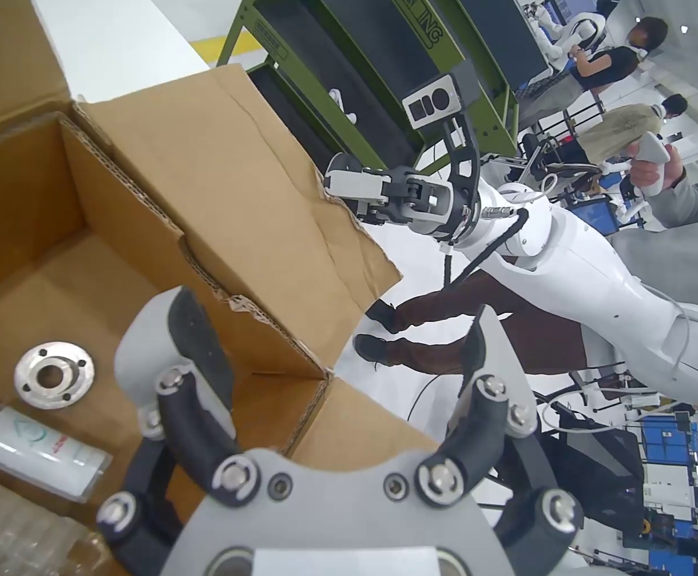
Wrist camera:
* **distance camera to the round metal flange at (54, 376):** 20.5 cm
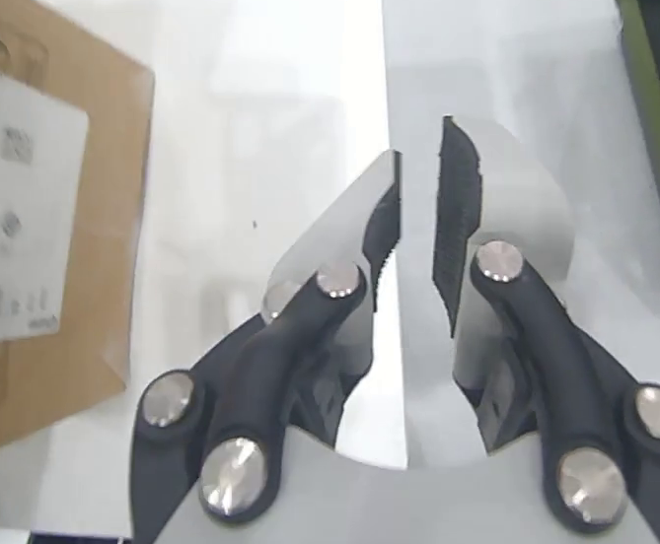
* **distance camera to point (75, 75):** 28.9 cm
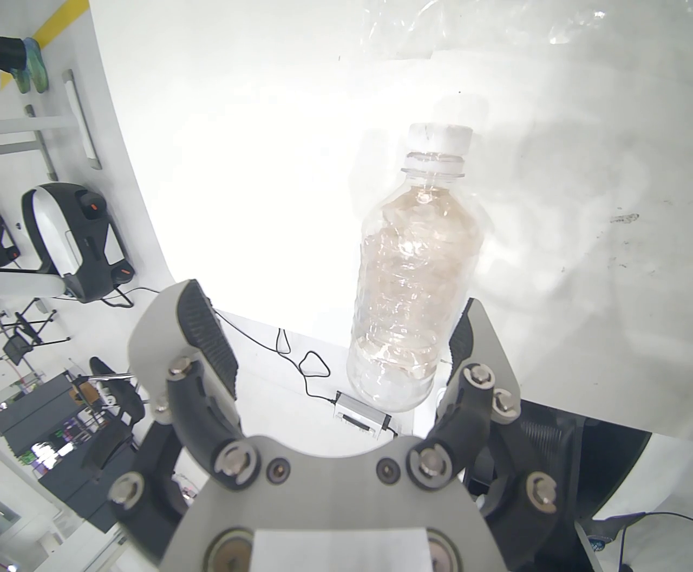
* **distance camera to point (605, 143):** 11.8 cm
